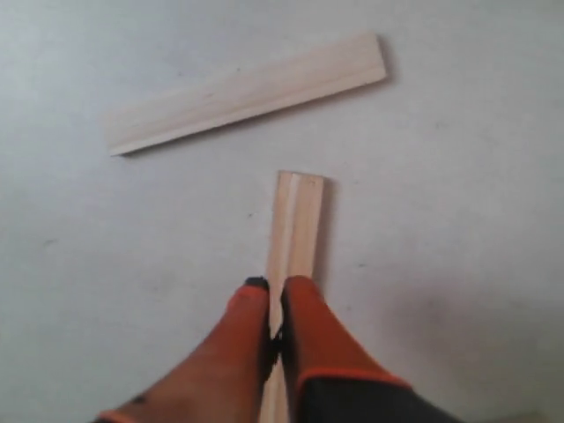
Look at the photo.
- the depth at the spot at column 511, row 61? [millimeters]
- ~154 millimeters
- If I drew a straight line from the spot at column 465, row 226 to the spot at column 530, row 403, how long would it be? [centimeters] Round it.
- ~7 centimeters
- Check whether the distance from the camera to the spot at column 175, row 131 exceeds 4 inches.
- yep
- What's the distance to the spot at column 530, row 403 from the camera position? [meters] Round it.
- ~0.17 meters
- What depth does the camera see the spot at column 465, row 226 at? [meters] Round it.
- ~0.16 meters
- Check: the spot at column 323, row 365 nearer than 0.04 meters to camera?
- nope
